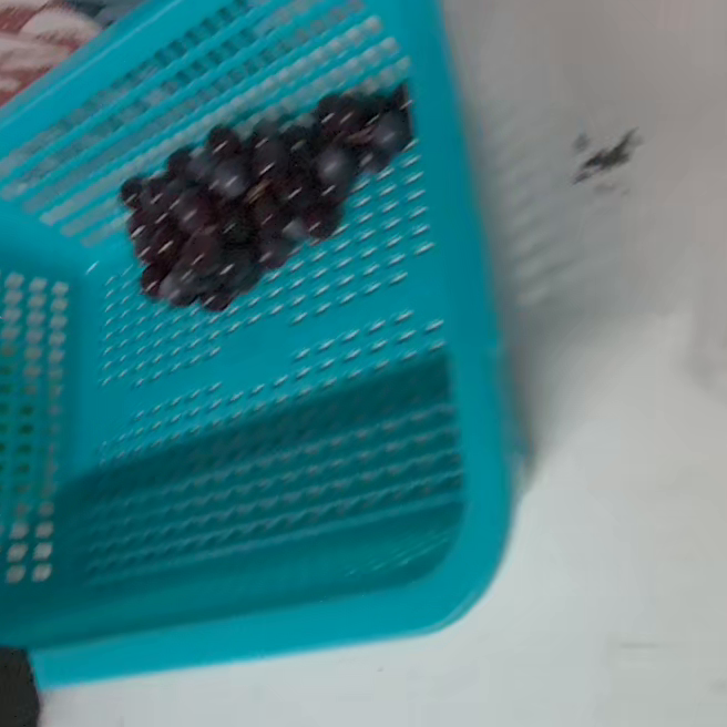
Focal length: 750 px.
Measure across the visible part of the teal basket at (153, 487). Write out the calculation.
Physical size ≈ 26.3 cm
Edge pixels: (95, 43), (190, 665)
Size in the image = √((190 - 95)² + (665 - 43)²) = 629 px
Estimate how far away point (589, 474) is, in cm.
28.4
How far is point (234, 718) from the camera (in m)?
0.340
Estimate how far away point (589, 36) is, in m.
0.337
